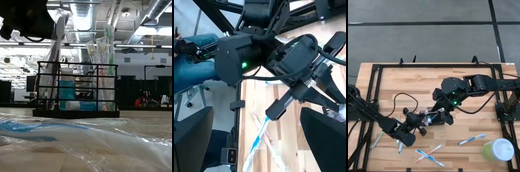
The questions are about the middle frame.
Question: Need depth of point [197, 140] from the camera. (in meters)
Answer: 0.076 m or so.

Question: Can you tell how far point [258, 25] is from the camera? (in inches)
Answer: Looks like 10.8 in.

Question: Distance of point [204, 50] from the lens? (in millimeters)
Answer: Close to 725 mm.

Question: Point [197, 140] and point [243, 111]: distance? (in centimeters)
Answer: approx 46.2 cm

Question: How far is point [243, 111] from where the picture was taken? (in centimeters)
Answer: 53.3 cm.

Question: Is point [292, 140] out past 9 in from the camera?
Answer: yes

